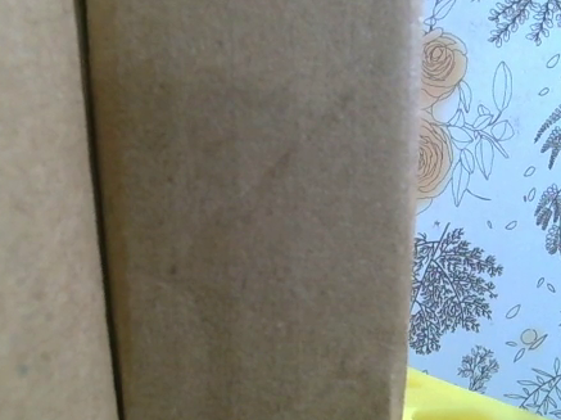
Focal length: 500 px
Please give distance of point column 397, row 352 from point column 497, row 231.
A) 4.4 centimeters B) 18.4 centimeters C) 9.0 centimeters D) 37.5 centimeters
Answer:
B
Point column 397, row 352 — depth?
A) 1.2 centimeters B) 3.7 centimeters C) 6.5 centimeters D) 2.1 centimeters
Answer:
C
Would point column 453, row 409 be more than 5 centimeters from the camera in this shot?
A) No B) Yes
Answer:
B
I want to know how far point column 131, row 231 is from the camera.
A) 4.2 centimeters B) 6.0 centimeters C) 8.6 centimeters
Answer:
B
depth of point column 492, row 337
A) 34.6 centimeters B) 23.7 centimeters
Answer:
B
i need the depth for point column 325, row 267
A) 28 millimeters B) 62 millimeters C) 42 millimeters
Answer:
B
